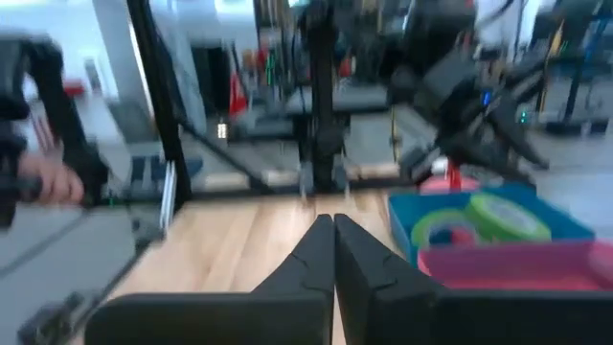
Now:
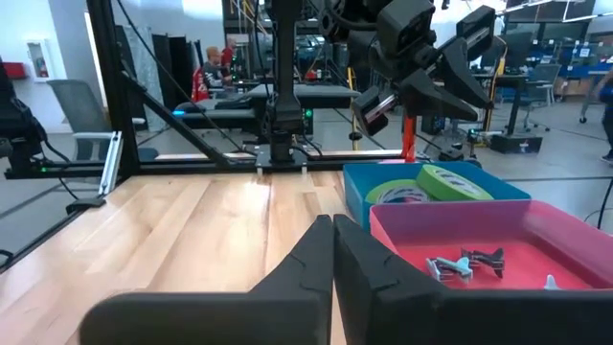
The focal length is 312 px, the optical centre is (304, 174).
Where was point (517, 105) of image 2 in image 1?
[577, 83]
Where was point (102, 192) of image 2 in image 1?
[162, 226]
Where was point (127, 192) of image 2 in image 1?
[184, 224]
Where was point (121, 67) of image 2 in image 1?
[170, 107]
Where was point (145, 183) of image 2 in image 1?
[198, 213]
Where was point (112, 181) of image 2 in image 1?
[170, 215]
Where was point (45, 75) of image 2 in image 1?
[99, 87]
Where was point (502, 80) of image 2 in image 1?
[557, 60]
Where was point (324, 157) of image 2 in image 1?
[366, 178]
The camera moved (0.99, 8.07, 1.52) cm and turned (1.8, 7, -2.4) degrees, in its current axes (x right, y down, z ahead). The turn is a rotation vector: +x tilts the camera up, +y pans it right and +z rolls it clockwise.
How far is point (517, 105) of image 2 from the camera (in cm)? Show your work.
Same point in image 1: (577, 83)
Lens distortion: small
Corrected for the turn = (577, 83) rotated by (-1.8, -7, 2.4) degrees = (517, 111)
Disparity in y = 111 - 105 = 6 px, too small to triangulate
Depth ≈ 438.4 cm
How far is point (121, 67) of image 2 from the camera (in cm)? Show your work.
Same point in image 1: (170, 107)
Lens distortion: small
Corrected for the turn = (170, 107) rotated by (-1.8, -7, 2.4) degrees = (126, 107)
Disparity in y = 107 - 67 = 40 px
Pixels from centre = 107 - 174 = -67 px
Depth = (focal length × move down - pixels from centre × move ahead) / disparity = (312 × 8.07 - (-67) × 1.52) / 40 = (2517.84 - (-101.84)) / 40 = 2619.68 / 40 = 65.5 cm
